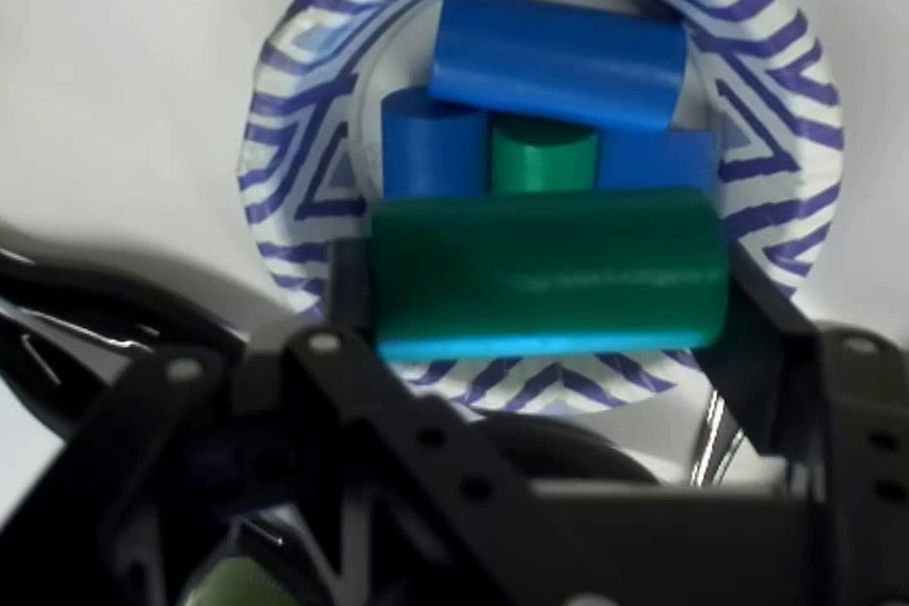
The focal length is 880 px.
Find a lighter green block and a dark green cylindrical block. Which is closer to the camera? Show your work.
Lighter green block: at (544, 158), depth: about 22.4 cm
Dark green cylindrical block: at (544, 254), depth: about 15.8 cm
Depths: 15.8 < 22.4
Closer: dark green cylindrical block
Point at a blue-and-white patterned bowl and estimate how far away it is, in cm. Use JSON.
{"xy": [776, 73], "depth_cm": 20.6}
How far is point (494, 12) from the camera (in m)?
0.220
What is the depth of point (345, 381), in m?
0.113
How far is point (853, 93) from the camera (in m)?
0.238
